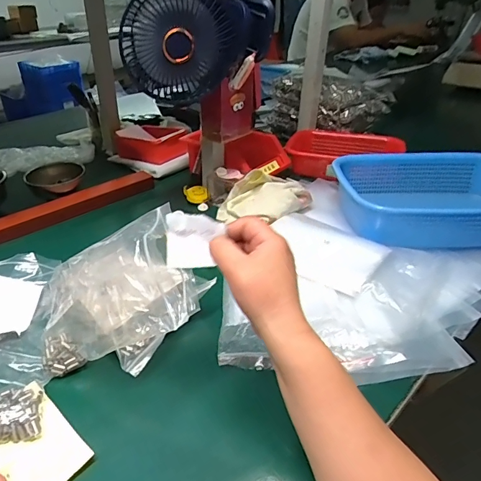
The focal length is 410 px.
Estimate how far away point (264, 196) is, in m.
0.648
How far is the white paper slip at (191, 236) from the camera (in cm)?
39.4
